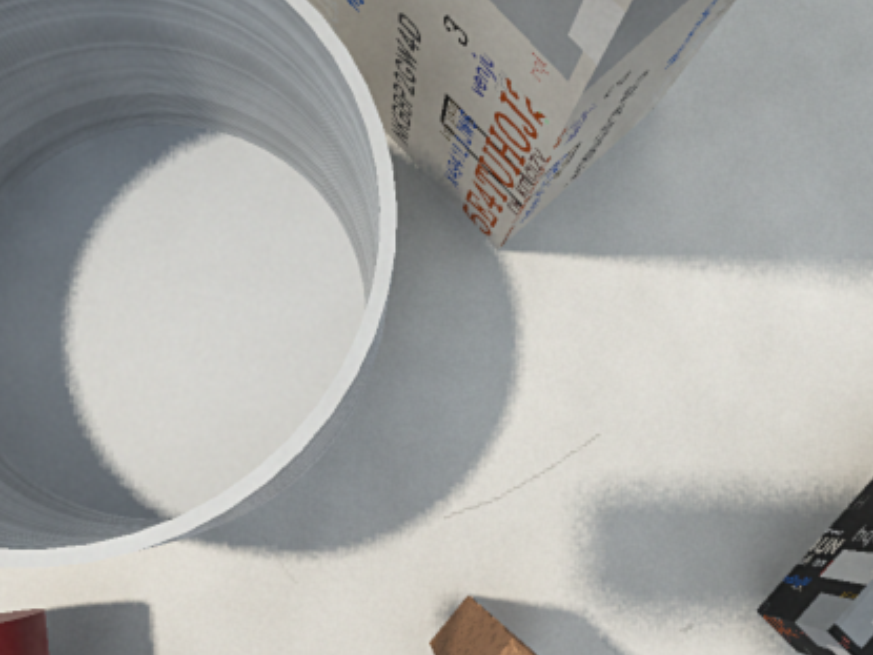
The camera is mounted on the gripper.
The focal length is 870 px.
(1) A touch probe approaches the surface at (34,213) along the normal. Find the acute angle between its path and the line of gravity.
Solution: 0 deg.
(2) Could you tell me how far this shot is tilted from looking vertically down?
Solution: 12 deg.
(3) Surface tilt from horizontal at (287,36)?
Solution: 90 deg.
